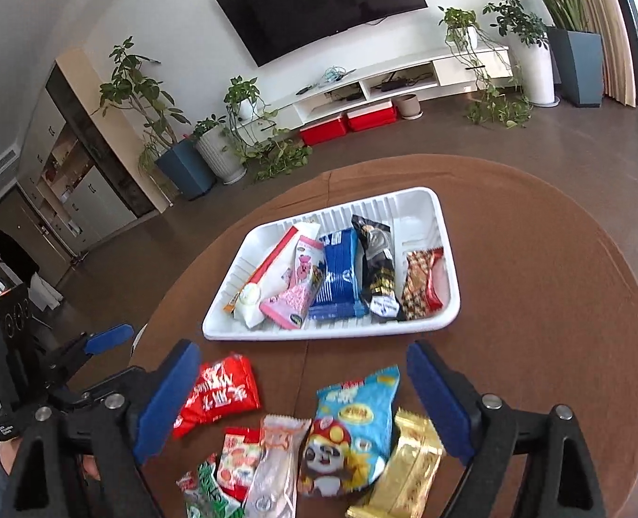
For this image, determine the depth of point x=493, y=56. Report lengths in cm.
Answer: Close to 125.4 cm.
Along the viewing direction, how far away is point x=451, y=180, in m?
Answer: I'd say 0.380 m.
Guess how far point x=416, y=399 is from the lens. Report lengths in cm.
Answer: 20.1 cm, roughly.
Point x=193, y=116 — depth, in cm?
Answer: Looks like 234.0 cm.
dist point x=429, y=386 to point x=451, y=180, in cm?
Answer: About 37.1 cm.
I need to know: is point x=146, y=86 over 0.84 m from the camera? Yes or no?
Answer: Yes
